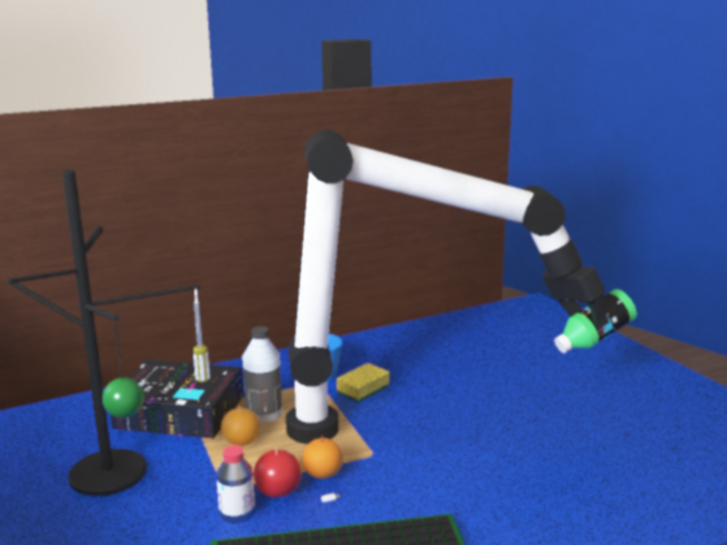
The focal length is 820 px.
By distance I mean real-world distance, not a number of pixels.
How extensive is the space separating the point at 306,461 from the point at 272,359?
0.746 ft

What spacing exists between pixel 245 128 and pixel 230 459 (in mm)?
836

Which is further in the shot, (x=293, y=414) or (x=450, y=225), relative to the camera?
(x=450, y=225)

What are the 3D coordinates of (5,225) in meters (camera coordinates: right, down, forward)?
(-0.708, -0.093, 1.634)

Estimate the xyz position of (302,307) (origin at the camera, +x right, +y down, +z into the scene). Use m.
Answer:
(-0.103, 0.059, 1.383)

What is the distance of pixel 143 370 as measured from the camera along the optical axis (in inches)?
62.23

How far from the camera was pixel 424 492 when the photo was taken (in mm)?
1310

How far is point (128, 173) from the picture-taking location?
171.4 cm

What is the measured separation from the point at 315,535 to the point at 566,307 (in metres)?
0.633

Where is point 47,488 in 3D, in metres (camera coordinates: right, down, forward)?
(-0.509, 0.348, 1.331)

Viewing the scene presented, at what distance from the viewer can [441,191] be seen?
1356 mm

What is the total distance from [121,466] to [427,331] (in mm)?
788

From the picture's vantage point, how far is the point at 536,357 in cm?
176.5

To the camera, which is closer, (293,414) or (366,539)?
(366,539)

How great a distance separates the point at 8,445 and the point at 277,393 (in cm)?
47.8

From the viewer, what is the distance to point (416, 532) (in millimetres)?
1189

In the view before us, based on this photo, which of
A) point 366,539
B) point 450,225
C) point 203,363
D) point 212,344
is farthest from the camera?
point 450,225

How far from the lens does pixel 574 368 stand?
1.712 metres

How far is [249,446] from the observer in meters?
1.438

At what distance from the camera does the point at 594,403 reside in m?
1.572

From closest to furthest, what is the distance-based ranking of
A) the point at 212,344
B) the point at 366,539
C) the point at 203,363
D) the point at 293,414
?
the point at 366,539, the point at 203,363, the point at 293,414, the point at 212,344

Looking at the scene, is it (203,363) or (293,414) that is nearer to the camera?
(203,363)

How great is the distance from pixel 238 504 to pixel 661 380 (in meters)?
0.909
